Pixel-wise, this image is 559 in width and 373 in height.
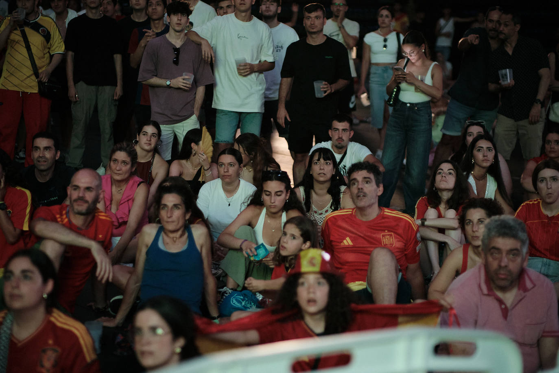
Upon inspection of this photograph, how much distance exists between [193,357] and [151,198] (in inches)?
237

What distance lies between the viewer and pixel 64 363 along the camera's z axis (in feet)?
18.4

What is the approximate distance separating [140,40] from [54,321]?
8.66m

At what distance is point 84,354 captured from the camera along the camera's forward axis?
5648mm

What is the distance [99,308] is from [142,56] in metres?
4.62

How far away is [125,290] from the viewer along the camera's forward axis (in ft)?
27.0

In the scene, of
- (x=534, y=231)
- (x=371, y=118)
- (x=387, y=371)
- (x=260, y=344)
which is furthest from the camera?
(x=371, y=118)

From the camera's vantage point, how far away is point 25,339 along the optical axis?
5637 mm

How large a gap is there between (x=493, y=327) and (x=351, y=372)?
3.28 m

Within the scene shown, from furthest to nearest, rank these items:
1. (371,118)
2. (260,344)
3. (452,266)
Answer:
(371,118), (452,266), (260,344)

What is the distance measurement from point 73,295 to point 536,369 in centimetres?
315

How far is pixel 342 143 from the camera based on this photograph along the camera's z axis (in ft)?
38.4

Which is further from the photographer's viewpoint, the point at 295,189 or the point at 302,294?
the point at 295,189

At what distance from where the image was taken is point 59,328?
5648 mm

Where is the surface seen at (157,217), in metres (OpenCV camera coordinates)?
(-0.90, 0.23, 9.20)

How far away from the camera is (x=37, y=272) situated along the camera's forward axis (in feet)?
18.6

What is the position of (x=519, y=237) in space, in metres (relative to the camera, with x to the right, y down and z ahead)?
(1.21, 0.25, 6.23)

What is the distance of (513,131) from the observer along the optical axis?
14117 mm

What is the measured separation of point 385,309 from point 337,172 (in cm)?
471

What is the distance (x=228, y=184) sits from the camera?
1059 centimetres

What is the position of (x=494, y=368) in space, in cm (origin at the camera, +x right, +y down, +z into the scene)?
(61, 51, 350)

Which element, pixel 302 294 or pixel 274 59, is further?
pixel 274 59
